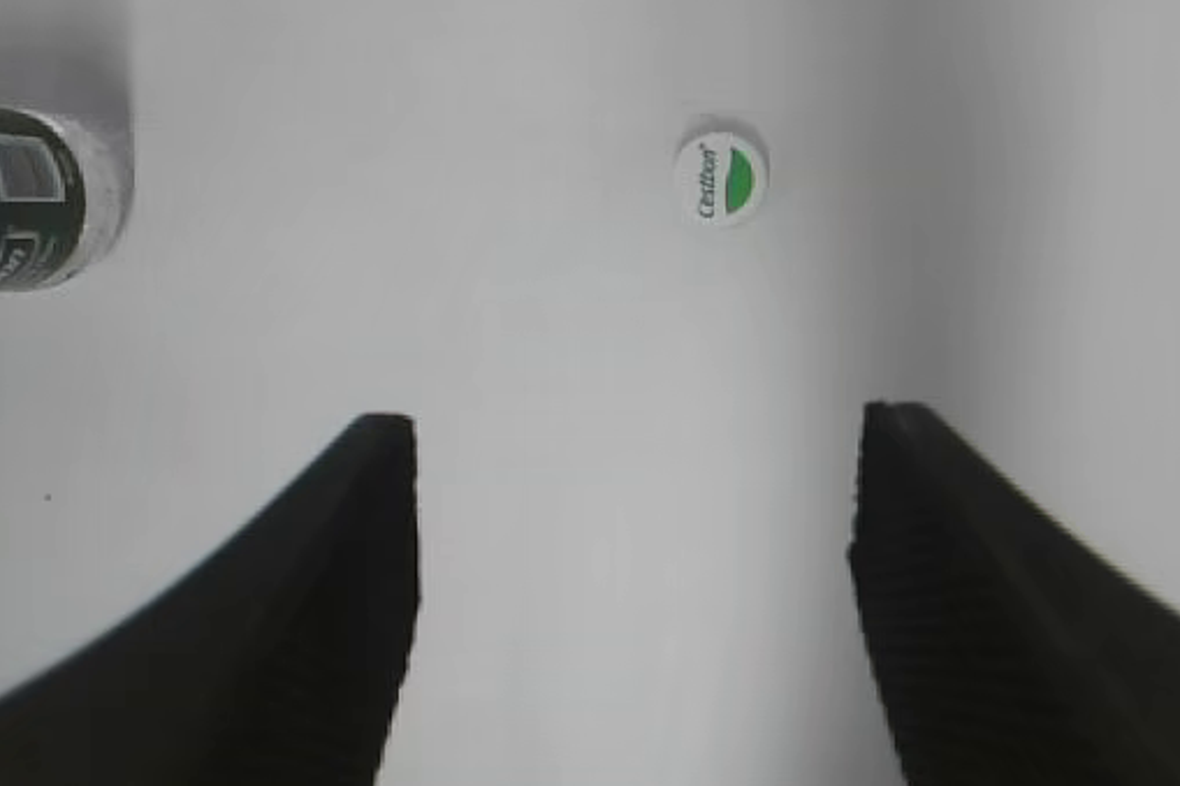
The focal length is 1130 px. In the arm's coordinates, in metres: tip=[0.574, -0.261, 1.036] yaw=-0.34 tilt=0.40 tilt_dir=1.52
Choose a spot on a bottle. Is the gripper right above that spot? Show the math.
Bottle: at (8, 200)
Going straight down, the gripper lands at: (717, 300)
Gap right in the image ~ -0.200 m
Gap up in the image ~ 0.033 m
Image right, in the arm's axes = (cos(yaw), sin(yaw)) = (cos(-0.34), sin(-0.34)) = (0.943, -0.333)
Image up, in the arm's axes = (-sin(yaw), cos(yaw)) = (0.333, 0.943)
Move = gap right * image right + gap up * image up = -0.200 * (0.943, -0.333) + 0.033 * (0.333, 0.943) = (-0.178, 0.098) m
Target = tip + move = (0.574, -0.261) + (-0.178, 0.098) = (0.396, -0.163) m
Distance to move = sqrt((-0.178)**2 + 0.098**2) = 0.203 m
Lined up (within 0.02 m)? 0.203 >= 0.02, so no
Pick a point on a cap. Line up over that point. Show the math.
Cap: at (724, 172)
Going straight down, the gripper lands at: (717, 300)
Gap right in the image ~ 0.003 m
Gap up in the image ~ 0.041 m
Image right, in the arm's axes = (cos(yaw), sin(yaw)) = (cos(-0.34), sin(-0.34)) = (0.943, -0.333)
Image up, in the arm's axes = (-sin(yaw), cos(yaw)) = (0.333, 0.943)
Move = gap right * image right + gap up * image up = 0.003 * (0.943, -0.333) + 0.041 * (0.333, 0.943) = (0.016, 0.038) m
Target = tip + move = (0.574, -0.261) + (0.016, 0.038) = (0.590, -0.223) m
Distance to move = sqrt(0.016**2 + 0.038**2) = 0.041 m
Lined up before moving (within 0.02 m)? 0.041 >= 0.02, so no
